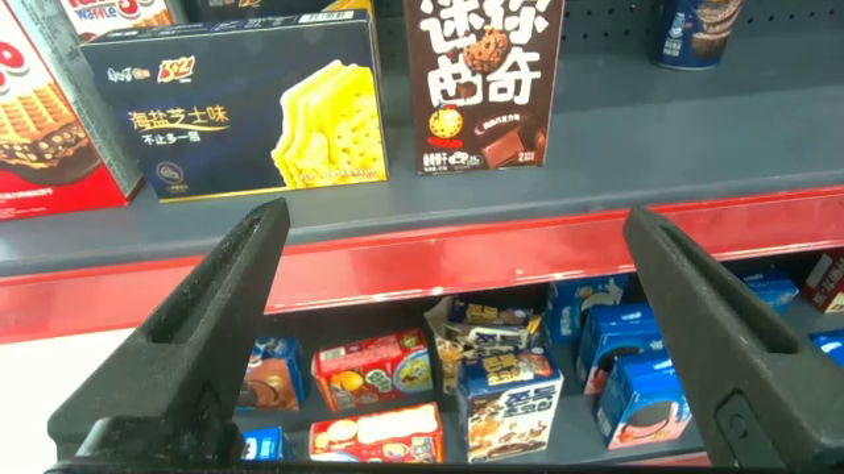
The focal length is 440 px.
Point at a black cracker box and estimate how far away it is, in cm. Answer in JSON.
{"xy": [241, 96], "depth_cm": 25.8}
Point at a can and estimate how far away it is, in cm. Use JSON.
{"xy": [695, 25], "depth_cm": 42.3}
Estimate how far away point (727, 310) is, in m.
0.087
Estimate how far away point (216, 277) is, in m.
0.096
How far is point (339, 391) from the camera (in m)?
0.549
